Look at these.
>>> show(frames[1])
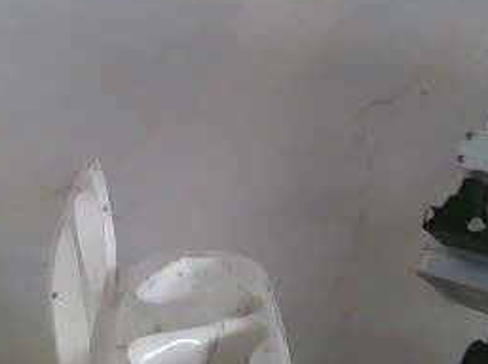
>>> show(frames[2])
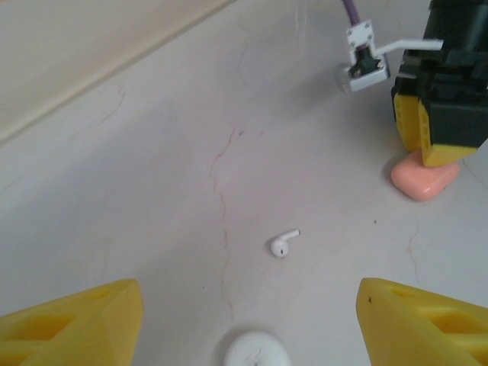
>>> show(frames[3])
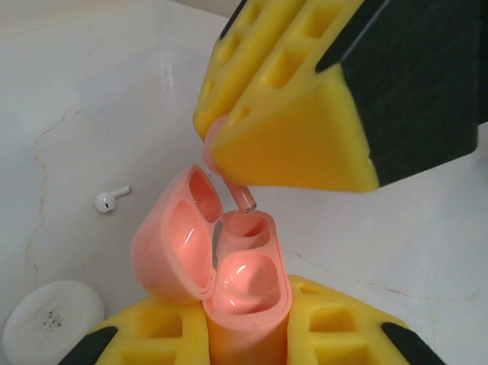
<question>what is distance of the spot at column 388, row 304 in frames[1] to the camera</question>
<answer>around 34.5 cm</answer>
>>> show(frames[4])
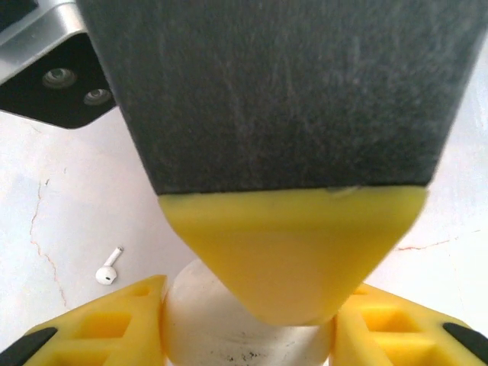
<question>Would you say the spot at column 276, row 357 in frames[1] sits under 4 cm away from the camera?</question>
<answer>no</answer>
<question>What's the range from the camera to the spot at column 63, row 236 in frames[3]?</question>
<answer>around 22.3 cm</answer>
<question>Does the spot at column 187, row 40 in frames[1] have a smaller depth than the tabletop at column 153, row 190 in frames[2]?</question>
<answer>no</answer>
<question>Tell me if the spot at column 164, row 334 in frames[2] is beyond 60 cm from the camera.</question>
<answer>no</answer>
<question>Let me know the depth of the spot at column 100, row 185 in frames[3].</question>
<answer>around 26.2 cm</answer>
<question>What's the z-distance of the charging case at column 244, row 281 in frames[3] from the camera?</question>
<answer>around 7.7 cm</answer>
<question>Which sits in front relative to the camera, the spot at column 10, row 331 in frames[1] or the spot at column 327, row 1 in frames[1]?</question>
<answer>the spot at column 10, row 331 in frames[1]</answer>
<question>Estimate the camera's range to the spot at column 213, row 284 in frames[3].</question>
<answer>around 7.2 cm</answer>
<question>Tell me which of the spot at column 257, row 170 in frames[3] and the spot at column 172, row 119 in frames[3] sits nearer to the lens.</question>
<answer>the spot at column 257, row 170 in frames[3]</answer>
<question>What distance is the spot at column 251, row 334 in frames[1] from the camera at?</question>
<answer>around 8.3 cm</answer>
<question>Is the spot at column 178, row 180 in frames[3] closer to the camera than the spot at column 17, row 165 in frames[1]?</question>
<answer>yes</answer>
